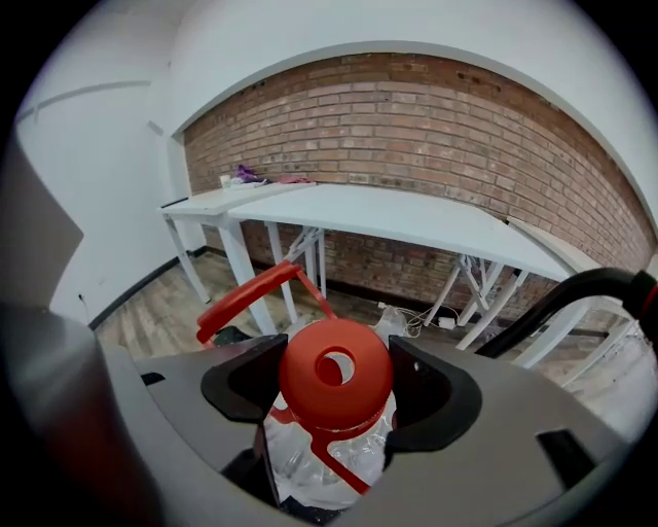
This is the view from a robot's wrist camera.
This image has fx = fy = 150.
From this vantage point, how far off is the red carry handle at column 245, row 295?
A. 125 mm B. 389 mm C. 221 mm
A
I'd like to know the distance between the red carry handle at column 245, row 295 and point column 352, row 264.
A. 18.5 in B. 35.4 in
B
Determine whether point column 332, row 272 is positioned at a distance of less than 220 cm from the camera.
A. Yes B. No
A
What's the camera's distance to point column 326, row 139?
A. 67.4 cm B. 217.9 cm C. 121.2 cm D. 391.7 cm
A
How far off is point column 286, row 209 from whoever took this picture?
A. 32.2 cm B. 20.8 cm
A
